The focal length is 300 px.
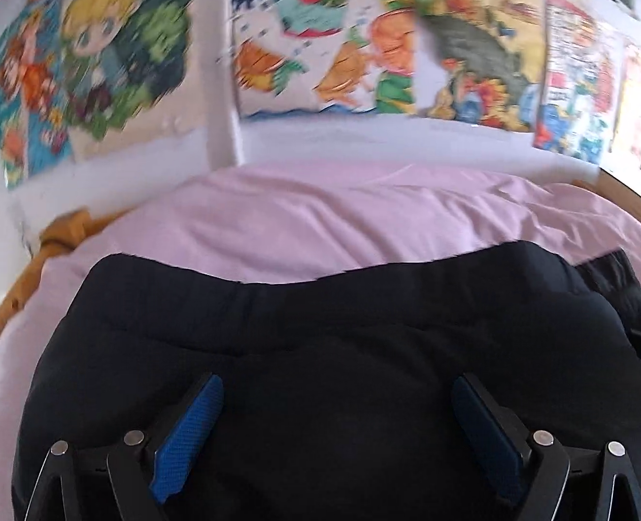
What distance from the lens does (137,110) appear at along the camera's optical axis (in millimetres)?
353

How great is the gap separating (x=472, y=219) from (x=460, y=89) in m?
0.253

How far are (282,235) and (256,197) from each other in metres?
0.066

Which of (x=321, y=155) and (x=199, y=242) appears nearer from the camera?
(x=199, y=242)

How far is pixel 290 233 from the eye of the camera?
0.254m

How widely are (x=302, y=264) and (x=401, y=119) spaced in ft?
1.073

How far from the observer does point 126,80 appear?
1.051ft

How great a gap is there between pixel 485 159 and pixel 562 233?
215mm

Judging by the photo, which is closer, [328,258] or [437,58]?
[328,258]

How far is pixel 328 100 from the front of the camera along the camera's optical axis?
0.391 m

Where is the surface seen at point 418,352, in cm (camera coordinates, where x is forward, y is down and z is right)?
(12.3, 4.0, 4.3)

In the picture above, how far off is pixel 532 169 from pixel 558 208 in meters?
0.167

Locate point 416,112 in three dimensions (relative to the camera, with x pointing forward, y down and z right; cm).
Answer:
(42.0, -24.0, 14.8)

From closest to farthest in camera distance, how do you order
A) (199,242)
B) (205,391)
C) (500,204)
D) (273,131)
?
1. (205,391)
2. (199,242)
3. (500,204)
4. (273,131)

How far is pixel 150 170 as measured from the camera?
1.348 ft

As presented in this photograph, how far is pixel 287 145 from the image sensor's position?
0.428m

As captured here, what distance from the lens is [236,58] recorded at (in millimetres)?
339

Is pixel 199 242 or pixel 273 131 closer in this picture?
pixel 199 242

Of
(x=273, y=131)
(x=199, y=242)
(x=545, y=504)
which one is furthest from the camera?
(x=273, y=131)

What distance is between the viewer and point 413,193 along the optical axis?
1.100 ft

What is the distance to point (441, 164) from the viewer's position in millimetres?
473

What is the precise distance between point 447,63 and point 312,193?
1.083 feet

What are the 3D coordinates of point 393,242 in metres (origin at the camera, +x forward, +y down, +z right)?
(0.269, -0.017, 0.066)
